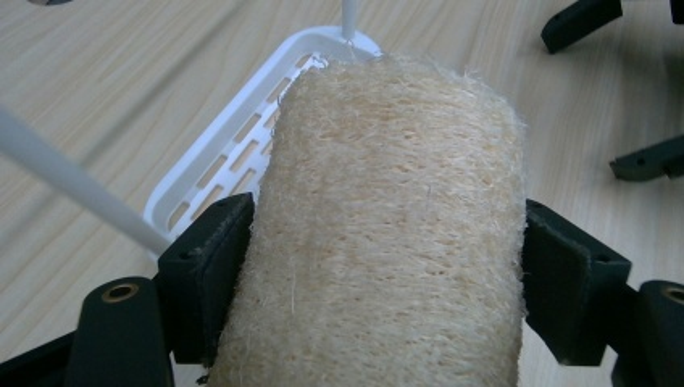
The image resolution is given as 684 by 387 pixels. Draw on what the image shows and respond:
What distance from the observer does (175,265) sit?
6.4 cm

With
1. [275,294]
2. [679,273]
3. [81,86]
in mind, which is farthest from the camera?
[81,86]

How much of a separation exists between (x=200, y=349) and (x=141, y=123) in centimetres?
17.4

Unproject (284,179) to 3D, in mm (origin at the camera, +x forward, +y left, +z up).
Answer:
(70, 11, 3)

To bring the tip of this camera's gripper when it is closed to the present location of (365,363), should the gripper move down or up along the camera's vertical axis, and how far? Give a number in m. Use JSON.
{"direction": "down", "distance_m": 0.019}

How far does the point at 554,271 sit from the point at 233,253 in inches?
2.73

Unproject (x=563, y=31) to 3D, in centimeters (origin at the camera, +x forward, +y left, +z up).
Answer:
(21.1, -13.6, 9.9)

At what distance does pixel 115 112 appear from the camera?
20.3 centimetres

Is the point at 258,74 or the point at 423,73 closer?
the point at 423,73

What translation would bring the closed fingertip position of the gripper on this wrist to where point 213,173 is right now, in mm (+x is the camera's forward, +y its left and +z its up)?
(69, 77, 17)

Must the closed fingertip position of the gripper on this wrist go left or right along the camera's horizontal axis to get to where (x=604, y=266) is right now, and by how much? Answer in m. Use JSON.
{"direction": "right", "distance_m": 0.038}

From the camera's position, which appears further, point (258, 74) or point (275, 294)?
point (258, 74)

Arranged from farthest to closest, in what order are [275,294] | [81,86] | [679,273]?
[81,86] > [679,273] > [275,294]

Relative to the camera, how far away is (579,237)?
0.07m

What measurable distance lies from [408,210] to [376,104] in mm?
22

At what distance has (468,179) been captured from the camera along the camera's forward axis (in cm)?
6.6

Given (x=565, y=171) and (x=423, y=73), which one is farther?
(x=565, y=171)

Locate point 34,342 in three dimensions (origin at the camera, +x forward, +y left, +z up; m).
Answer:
(0.147, 0.129, -0.063)

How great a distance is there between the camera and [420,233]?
0.06 m

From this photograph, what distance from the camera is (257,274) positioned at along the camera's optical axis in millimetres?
66

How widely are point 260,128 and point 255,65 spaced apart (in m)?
0.05

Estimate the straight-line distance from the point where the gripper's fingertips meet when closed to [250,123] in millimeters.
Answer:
114

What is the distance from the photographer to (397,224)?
0.06m

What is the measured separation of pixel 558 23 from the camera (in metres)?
0.21

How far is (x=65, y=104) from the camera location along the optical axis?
20.5cm

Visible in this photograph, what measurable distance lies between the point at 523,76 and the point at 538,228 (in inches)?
7.01
